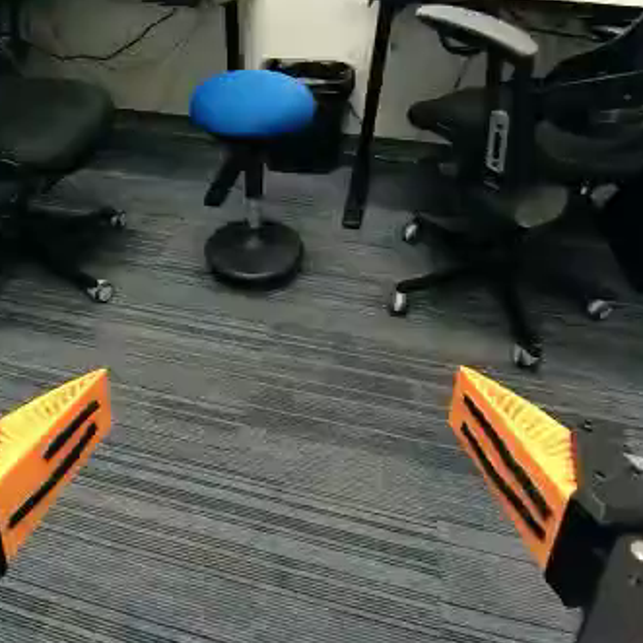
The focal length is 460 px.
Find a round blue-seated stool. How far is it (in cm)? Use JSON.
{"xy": [247, 109], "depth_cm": 110.2}
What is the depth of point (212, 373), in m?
1.22
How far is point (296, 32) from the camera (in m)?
1.92
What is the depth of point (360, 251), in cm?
161.5
